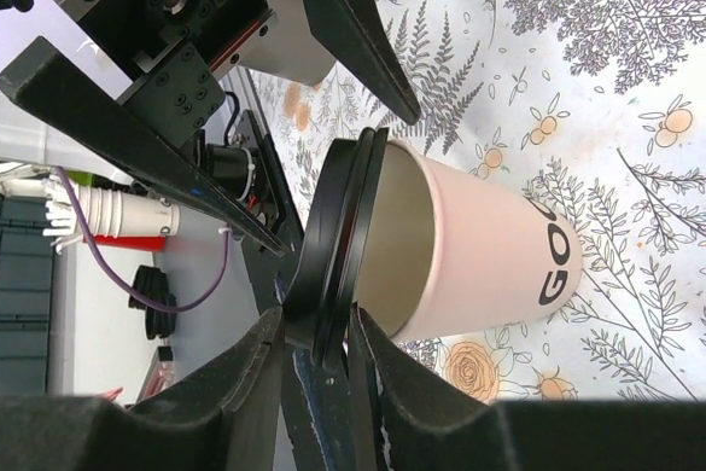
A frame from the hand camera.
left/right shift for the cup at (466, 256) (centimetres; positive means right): 5.4
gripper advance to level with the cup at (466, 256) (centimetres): 2.9
